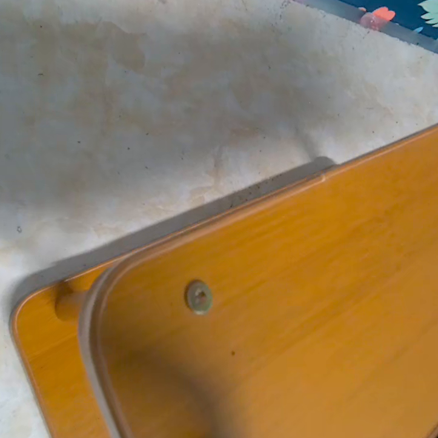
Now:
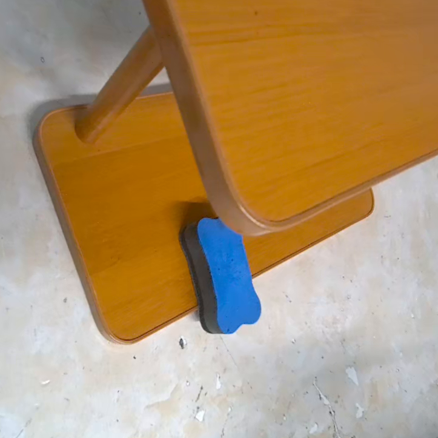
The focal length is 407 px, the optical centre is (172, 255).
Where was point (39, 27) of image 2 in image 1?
[15, 193]
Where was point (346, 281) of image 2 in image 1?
hidden
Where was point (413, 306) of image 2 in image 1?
hidden
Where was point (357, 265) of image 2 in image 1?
hidden
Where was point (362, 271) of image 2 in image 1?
hidden
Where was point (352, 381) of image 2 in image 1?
out of view
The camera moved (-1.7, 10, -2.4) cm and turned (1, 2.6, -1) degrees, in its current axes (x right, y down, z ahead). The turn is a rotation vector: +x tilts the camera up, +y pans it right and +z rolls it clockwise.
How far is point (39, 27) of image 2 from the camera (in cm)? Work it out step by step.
Match in image 1: (15, 193)
Lens distortion: small, but non-square pixels can throw off triangulation
Estimated depth ≈ 24.8 cm
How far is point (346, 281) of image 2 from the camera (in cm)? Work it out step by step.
Match in image 1: hidden, so can't triangulate
Estimated depth ≈ 37.0 cm
